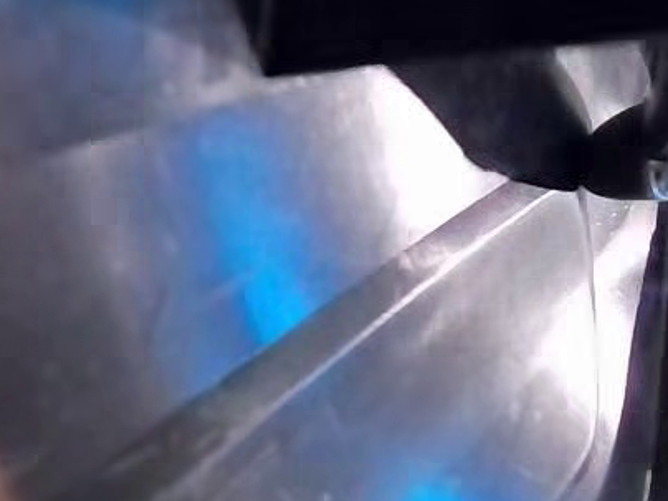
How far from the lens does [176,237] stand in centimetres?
6.6

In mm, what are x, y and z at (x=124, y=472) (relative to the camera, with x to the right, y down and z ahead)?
(-26, 27, 66)

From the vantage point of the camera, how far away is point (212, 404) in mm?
71

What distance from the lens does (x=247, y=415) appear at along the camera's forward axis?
0.074 metres

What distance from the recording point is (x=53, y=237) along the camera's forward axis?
5.9 centimetres

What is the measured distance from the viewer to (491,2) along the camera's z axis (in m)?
0.054

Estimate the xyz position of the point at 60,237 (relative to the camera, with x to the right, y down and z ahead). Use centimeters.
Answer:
(-3.0, -0.1, 5.9)

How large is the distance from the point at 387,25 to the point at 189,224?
0.112ft

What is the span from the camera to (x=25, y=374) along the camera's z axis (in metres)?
0.059

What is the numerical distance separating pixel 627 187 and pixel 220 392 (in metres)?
0.078

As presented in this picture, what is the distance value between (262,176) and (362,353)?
34 millimetres

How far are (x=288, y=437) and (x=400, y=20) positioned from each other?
6.0 centimetres

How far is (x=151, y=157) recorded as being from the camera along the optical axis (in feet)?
0.207

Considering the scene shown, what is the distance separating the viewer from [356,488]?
0.293 feet

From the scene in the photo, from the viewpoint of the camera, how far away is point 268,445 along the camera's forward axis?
0.251ft

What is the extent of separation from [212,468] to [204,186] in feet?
0.126

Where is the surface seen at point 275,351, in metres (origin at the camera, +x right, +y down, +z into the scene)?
(-0.008, 0.015, 0.076)

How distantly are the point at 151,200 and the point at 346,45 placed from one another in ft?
0.100
